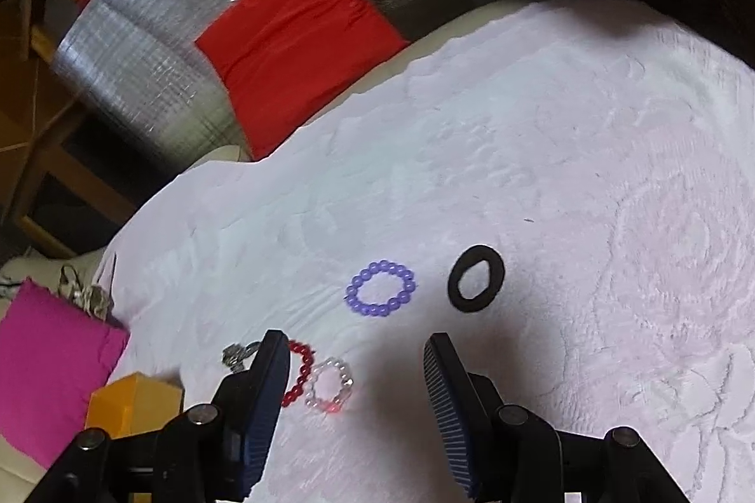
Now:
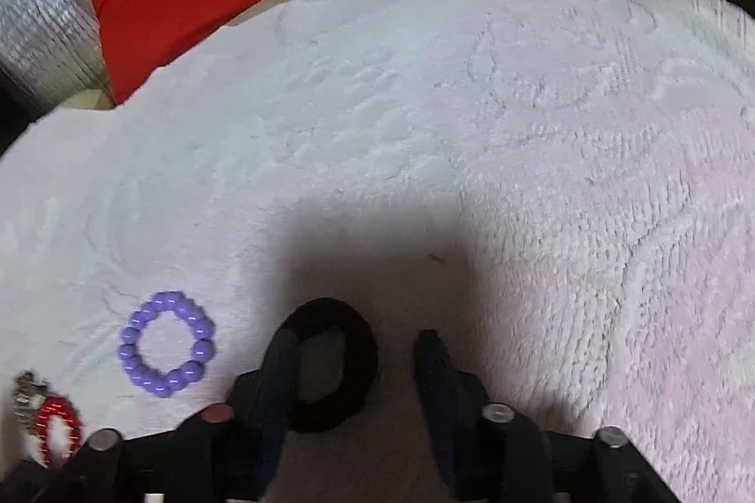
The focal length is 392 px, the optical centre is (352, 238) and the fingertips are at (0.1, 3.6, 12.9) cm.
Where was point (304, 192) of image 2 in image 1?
[455, 200]
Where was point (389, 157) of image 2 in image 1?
[498, 177]
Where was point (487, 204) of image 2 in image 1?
[549, 193]
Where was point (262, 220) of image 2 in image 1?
[433, 217]
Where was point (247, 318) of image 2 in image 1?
[433, 266]
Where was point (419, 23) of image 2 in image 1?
[503, 93]
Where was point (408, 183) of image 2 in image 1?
[510, 189]
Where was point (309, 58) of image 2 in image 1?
[436, 120]
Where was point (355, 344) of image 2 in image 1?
[494, 264]
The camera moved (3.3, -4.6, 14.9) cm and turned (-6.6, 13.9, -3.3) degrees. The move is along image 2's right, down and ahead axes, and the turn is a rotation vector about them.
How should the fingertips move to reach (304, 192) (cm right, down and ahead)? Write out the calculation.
Same point in image 1: (455, 200)
Lens distortion: too large to triangulate
Estimated depth ~ 17.8 cm
Right of the camera = (x - centre x) * depth / focal length = (304 - 352) * 17.8 / 392 = -2.2 cm
Down from the camera = (y - centre y) * depth / focal length = (192 - 238) * 17.8 / 392 = -2.1 cm
From the fingertips = (right, down, depth) - fingertips = (-2.2, -2.1, 17.8) - (0.1, 3.6, 12.9) = (-2.3, -5.7, 4.9) cm
Between the fingers? no
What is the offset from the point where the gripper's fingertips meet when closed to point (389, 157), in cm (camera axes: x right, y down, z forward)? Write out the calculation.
Same point in image 1: (498, 177)
Lens distortion: too large to triangulate
Estimated depth ~ 16.8 cm
Right of the camera = (x - centre x) * depth / focal length = (389 - 352) * 16.8 / 392 = 1.6 cm
Down from the camera = (y - centre y) * depth / focal length = (157 - 238) * 16.8 / 392 = -3.5 cm
From the fingertips = (right, down, depth) - fingertips = (1.6, -3.5, 16.8) - (0.1, 3.6, 12.9) = (1.5, -7.1, 3.9) cm
Between the fingers? no
